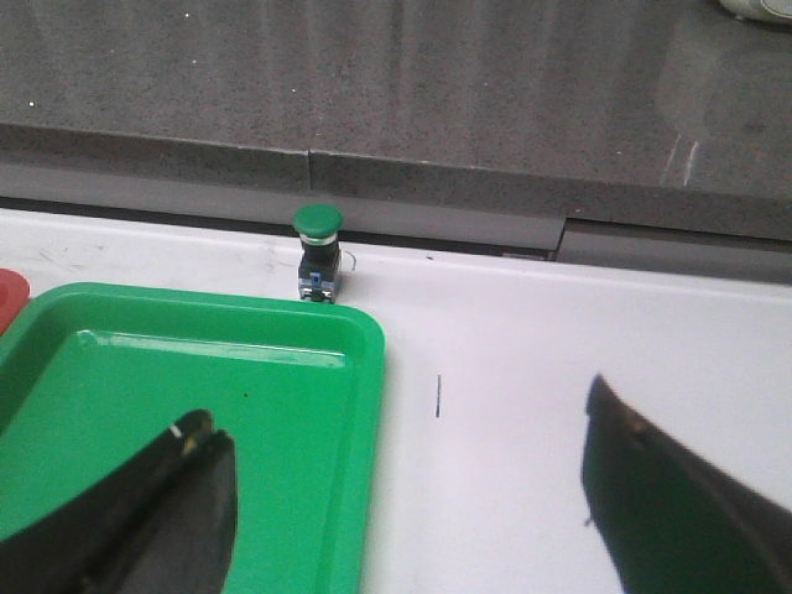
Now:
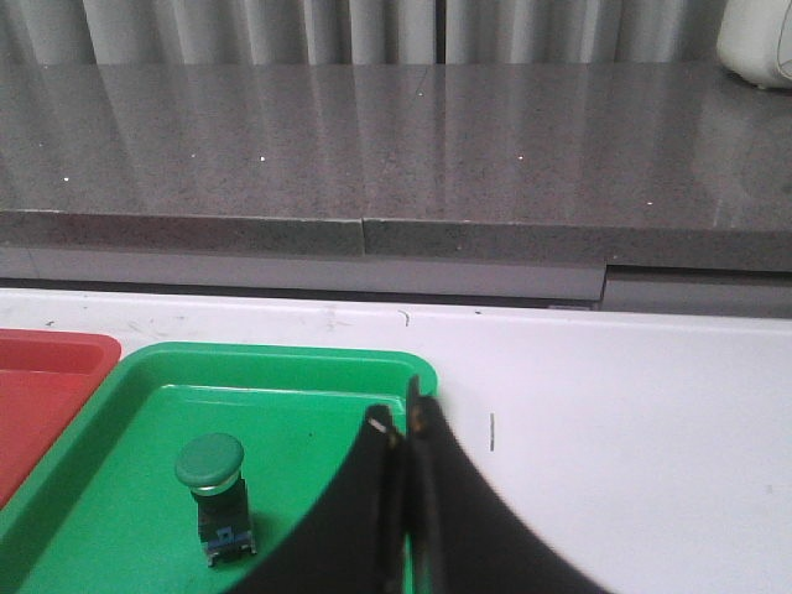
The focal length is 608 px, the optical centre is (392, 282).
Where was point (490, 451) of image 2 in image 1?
[436, 417]
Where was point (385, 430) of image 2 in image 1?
on the gripper
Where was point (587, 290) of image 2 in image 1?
[544, 239]
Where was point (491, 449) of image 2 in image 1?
[437, 416]
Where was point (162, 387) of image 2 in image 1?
[78, 333]
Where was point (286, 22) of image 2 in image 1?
out of view
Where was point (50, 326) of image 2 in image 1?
out of view
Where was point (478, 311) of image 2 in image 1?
[429, 256]
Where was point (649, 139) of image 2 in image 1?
[621, 71]
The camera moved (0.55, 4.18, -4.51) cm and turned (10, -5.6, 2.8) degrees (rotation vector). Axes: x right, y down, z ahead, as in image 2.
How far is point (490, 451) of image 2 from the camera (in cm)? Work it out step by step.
Same point in image 1: (436, 417)
Lens distortion: small
Corrected for the turn = (436, 417) rotated by (-10, 5.6, -2.8) degrees = (511, 533)
Shift in y = 533 - 451 = 82 px
Pixels from centre = 533 - 282 = 251 px
Depth = (focal length * move down - pixels from centre * move ahead) / shift = (608 * 4.18 - 251 * (-4.51)) / 82 = (2541.44 - (-1132.01)) / 82 = 3673.45 / 82 = 44.8 cm
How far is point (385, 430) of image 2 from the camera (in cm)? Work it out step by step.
Same point in image 1: it moves with the camera, so can't triangulate
Depth: about 9.9 cm
